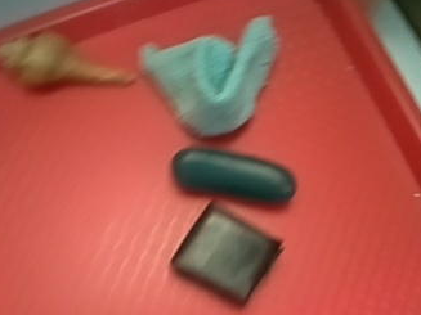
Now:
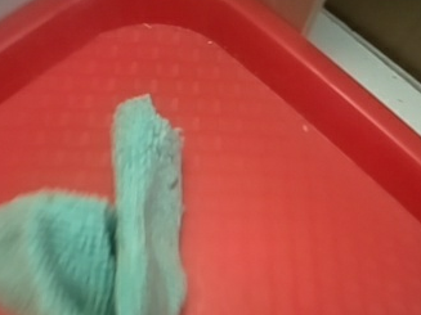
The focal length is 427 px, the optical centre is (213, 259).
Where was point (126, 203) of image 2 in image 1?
[242, 55]
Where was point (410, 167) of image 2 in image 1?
[397, 102]
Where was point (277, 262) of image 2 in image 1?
[304, 127]
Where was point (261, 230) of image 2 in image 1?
[303, 109]
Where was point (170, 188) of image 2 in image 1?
[263, 64]
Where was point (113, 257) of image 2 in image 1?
[230, 71]
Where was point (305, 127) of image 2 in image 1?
[350, 67]
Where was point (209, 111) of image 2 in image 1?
[300, 41]
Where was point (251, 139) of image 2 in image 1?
[317, 63]
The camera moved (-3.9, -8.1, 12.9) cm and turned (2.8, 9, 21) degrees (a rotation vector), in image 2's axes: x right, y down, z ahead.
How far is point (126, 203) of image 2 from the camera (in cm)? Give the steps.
Match in image 1: (242, 55)
Lens distortion: small
With the camera's turn undone = (242, 55) rotated by (-2.8, -9, -21) degrees = (105, 92)
Shift in y = 92 - 203 = -111 px
Pixels from centre = 92 - 259 = -167 px
Depth = (focal length * move down - pixels from centre * move ahead) / shift = (427 * (-8.1) - (-167) * 12.9) / (-111) = (-3458.7 - (-2154.3)) / (-111) = -1304.4 / (-111) = 11.8 cm
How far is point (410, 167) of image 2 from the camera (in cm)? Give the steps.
Match in image 1: (397, 102)
Lens distortion: small
With the camera's turn undone = (397, 102) rotated by (-2.8, -9, -21) degrees = (261, 91)
Shift in x = 261 - 410 = -149 px
Pixels from centre = 261 - 213 = 48 px
Depth = (focal length * move right - pixels from centre * move ahead) / shift = (427 * (-3.9) - 48 * 12.9) / (-149) = (-1665.3 - 619.2) / (-149) = -2284.5 / (-149) = 15.3 cm
